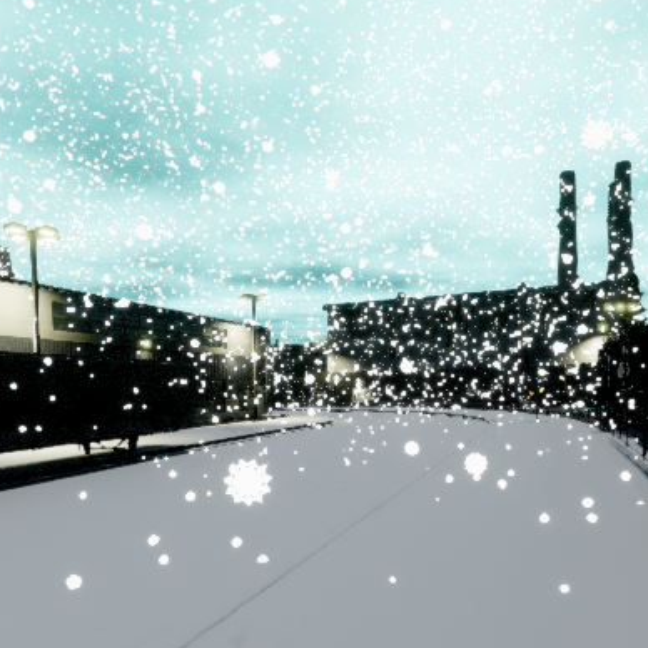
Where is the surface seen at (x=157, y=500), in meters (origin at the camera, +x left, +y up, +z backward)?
(4.14, -4.45, -12.80)

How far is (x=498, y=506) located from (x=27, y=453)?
19.0 m

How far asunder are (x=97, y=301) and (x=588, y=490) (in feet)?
88.5

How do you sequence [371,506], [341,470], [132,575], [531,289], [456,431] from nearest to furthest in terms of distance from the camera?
[132,575], [371,506], [341,470], [456,431], [531,289]

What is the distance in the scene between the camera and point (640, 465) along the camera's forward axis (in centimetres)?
1659

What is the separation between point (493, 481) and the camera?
13113 millimetres

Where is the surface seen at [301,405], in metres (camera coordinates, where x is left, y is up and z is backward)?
(3.13, -11.75, -73.81)

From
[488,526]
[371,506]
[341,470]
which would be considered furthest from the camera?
[341,470]

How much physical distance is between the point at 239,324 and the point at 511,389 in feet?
106

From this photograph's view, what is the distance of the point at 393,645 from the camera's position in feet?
15.4

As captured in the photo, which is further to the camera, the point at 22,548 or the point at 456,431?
the point at 456,431

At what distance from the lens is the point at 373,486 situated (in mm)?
14079

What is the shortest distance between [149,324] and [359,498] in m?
25.3

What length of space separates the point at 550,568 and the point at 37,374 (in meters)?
14.9

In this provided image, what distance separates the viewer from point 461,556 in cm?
726

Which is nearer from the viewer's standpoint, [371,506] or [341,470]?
[371,506]

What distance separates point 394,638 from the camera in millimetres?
4824

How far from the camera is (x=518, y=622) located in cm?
515

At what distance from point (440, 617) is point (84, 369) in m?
15.5

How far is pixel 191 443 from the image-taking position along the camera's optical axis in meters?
23.6

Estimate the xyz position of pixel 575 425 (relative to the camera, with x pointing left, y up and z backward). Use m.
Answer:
(-14.83, -6.13, -31.04)

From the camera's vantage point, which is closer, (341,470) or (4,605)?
(4,605)

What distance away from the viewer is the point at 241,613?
5.45 meters
